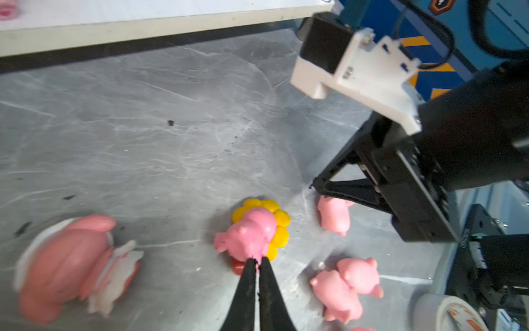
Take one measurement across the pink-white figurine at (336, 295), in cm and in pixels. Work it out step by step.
Physical size: about 3.2 cm
Edges: (322, 302), (353, 289)
Size in pixels = sqrt((353 - 322)^2 + (302 - 289)^2) = 34 px
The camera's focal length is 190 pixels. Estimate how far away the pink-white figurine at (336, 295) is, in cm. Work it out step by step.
Distance = focal length * physical size / size in pixels = 190 * 3.2 / 34 = 17.9 cm
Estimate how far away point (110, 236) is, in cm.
14.0
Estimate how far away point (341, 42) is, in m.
0.115
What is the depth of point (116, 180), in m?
0.165
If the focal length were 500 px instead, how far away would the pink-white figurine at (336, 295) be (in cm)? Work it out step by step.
Distance = focal length * physical size / size in pixels = 500 * 3.2 / 34 = 47.1 cm
